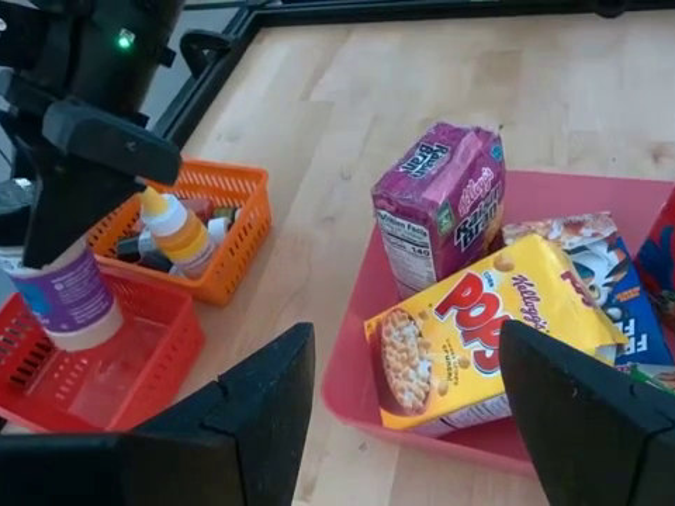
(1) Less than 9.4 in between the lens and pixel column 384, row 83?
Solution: nope
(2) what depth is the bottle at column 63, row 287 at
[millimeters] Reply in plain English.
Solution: Along the camera's viewing axis, the bottle at column 63, row 287 is 274 mm out.
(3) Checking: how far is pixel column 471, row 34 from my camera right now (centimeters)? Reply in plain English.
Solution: Seen from the camera, pixel column 471, row 34 lies at a depth of 51.1 cm.
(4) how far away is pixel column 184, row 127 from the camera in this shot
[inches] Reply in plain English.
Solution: Pixel column 184, row 127 lies at roughly 20.2 in from the camera.
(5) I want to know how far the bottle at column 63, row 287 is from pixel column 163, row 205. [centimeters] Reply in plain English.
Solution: Straight-line distance, the bottle at column 63, row 287 to pixel column 163, row 205: 7.7 cm.
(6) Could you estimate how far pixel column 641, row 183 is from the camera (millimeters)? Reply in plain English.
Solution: Pixel column 641, row 183 is at a depth of 271 mm.
